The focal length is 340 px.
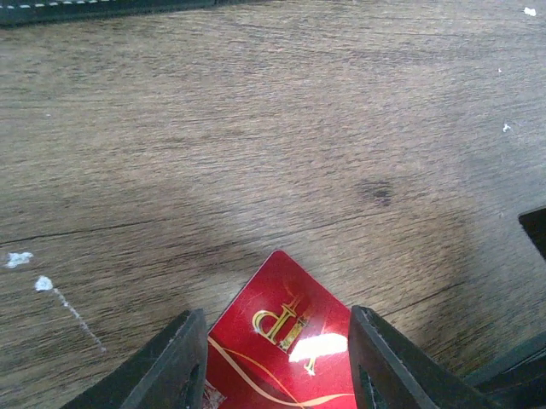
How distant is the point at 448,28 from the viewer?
13.8cm

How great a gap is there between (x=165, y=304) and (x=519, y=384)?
0.423 ft

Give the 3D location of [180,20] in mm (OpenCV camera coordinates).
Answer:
(-28, -54, 96)

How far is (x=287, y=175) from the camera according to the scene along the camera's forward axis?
10.9cm

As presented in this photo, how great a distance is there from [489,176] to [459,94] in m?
0.04

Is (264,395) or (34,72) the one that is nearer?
(34,72)

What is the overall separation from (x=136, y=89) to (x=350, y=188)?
75 mm

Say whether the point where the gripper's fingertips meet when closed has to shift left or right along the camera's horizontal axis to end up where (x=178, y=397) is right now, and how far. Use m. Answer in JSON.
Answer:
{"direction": "left", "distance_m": 0.024}

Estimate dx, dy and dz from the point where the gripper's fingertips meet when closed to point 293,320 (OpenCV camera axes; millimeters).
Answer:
(5, 2, 13)

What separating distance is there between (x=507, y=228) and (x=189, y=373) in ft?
0.49

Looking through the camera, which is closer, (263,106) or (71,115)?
(71,115)

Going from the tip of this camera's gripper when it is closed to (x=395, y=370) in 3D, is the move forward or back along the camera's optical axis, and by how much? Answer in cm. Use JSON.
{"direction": "back", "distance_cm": 3.2}

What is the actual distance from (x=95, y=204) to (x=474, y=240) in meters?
0.15

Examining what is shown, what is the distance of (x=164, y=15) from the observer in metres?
0.09

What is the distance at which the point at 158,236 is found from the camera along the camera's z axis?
93mm

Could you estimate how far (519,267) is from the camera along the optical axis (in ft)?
0.52

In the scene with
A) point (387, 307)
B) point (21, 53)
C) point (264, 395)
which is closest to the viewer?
point (21, 53)

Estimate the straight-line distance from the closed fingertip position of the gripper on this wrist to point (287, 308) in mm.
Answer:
13

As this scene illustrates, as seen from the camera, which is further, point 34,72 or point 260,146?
point 260,146

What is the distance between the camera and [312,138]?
113 millimetres

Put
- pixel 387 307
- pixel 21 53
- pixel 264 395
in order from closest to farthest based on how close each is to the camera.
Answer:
pixel 21 53 → pixel 264 395 → pixel 387 307

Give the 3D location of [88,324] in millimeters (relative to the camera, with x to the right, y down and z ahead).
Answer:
(-49, 31, 87)

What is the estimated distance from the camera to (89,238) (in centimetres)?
8.7

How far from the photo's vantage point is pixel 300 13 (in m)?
0.11

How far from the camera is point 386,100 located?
0.12m

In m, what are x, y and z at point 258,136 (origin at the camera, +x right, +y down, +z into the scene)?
(-0.006, -0.022, 0.105)

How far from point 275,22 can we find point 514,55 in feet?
0.40
